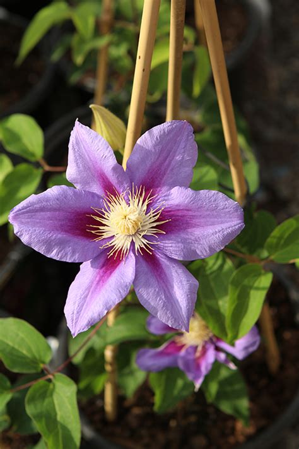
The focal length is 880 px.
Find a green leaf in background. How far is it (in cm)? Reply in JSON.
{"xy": [213, 291], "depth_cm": 55.2}
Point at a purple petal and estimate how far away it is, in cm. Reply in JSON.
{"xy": [58, 223], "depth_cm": 49.9}
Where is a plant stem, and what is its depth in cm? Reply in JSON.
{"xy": [63, 364], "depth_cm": 58.3}
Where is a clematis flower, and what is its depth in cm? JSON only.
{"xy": [130, 225], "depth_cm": 51.1}
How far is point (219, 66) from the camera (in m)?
0.51
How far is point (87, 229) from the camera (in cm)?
51.3
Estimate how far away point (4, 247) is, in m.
0.96
